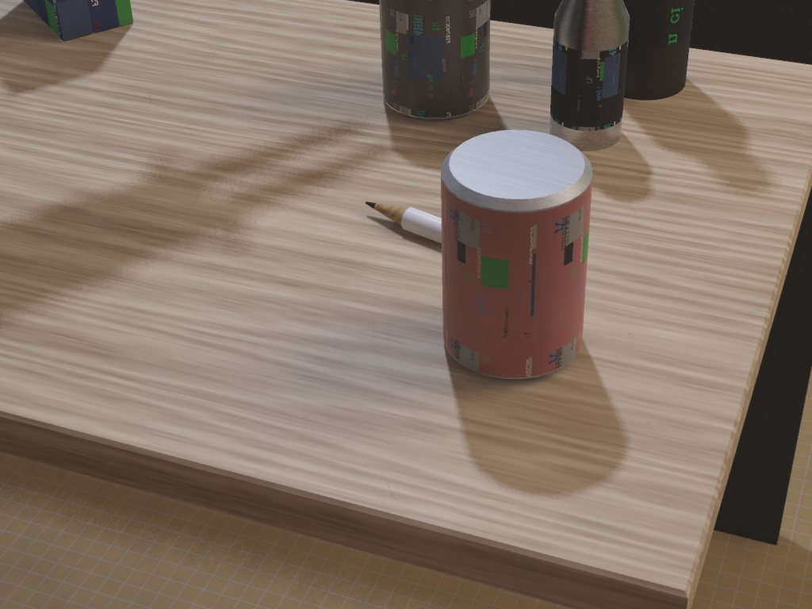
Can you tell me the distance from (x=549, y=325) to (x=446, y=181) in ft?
0.296

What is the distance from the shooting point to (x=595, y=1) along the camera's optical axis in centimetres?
83.2

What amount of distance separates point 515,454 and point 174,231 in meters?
0.281

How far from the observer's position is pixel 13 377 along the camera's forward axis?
2.339ft

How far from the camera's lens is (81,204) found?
849 millimetres

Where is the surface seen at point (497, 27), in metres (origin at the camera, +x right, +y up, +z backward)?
(0.070, 0.212, -1.039)

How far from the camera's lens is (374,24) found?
41.26 inches

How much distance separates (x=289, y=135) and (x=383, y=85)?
7.7cm

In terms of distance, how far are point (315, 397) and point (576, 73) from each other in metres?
0.295

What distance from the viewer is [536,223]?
63.9 centimetres

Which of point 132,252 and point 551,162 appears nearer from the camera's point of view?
point 551,162

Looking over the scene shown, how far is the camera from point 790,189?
84.1cm

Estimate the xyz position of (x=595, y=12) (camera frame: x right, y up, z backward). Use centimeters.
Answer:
(11.7, 17.9, -83.3)

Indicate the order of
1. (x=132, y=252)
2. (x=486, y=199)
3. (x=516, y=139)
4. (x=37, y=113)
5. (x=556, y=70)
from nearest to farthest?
(x=486, y=199) < (x=516, y=139) < (x=132, y=252) < (x=556, y=70) < (x=37, y=113)

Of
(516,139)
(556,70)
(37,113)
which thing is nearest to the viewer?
(516,139)

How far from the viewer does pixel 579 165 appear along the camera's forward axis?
0.658 m

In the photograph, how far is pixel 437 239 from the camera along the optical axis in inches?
31.37

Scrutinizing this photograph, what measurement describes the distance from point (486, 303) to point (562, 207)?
0.064m

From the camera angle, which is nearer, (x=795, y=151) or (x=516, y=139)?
(x=516, y=139)

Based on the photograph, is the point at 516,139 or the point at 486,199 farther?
the point at 516,139

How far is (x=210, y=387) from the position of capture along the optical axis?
70.2 centimetres

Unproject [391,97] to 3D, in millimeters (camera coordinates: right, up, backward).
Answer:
(-10, 141, -926)

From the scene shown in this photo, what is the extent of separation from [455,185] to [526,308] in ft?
0.233
